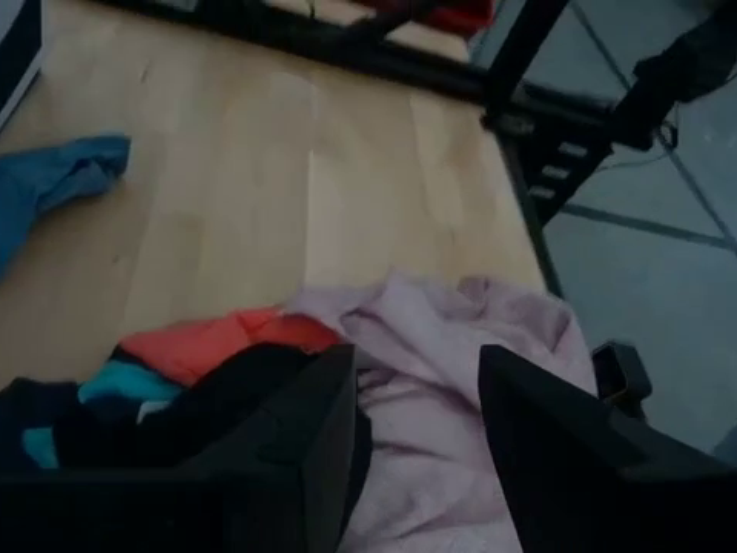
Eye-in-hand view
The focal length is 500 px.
- From the camera's point of view, is the pink garment seen at 447,346 more than 56 centimetres away? (Y/N)
- N
- how much farther is the point at 393,188 compared to the point at 2,418
- around 25.4 centimetres
- What is the distance between the pink garment seen at 447,346 and the point at 631,317, measured point to point?
- around 165.8 centimetres
